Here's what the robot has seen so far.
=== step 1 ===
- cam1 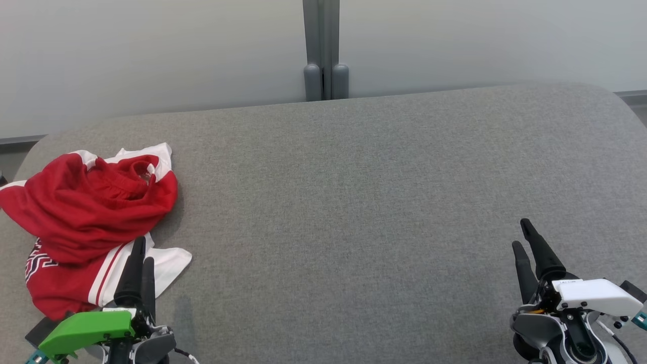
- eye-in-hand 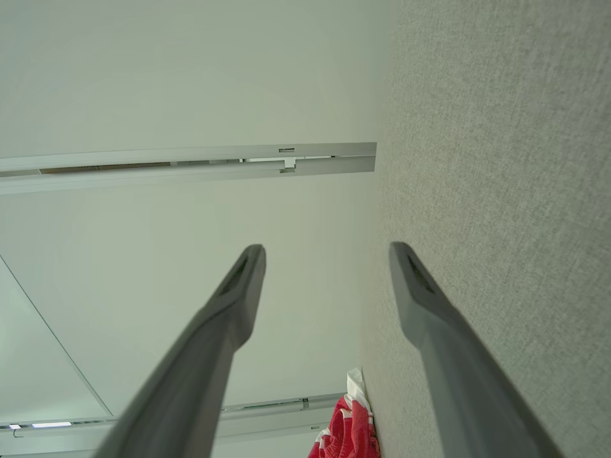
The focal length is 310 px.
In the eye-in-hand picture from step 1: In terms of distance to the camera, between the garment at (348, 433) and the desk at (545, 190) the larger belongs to the garment.
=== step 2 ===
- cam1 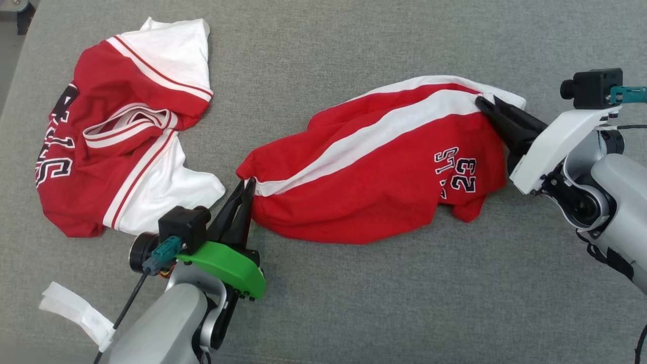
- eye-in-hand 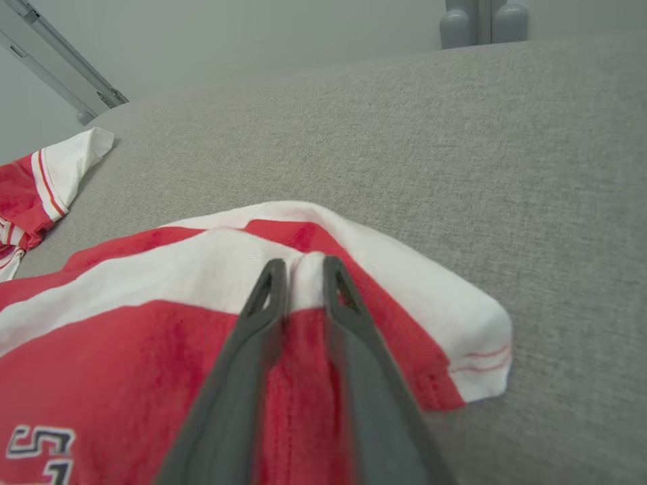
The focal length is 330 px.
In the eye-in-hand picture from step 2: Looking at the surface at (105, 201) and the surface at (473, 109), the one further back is the surface at (105, 201).
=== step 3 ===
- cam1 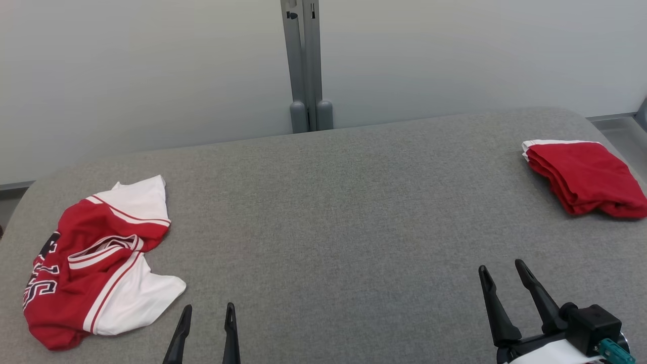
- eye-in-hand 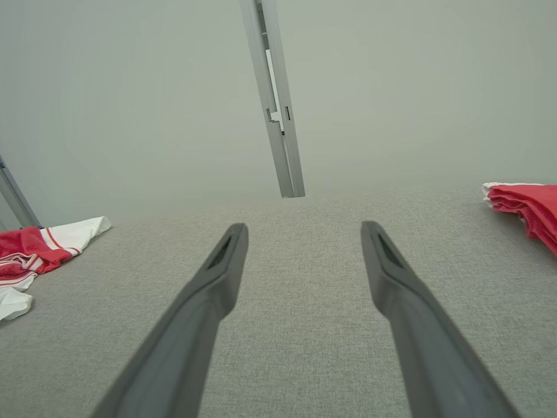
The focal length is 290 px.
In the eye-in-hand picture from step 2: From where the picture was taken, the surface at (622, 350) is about 11 centimetres away.
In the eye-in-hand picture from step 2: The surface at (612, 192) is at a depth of 14 centimetres.
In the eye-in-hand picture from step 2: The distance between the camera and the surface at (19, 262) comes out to 30 centimetres.
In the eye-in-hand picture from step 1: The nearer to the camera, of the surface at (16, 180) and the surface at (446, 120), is the surface at (446, 120).
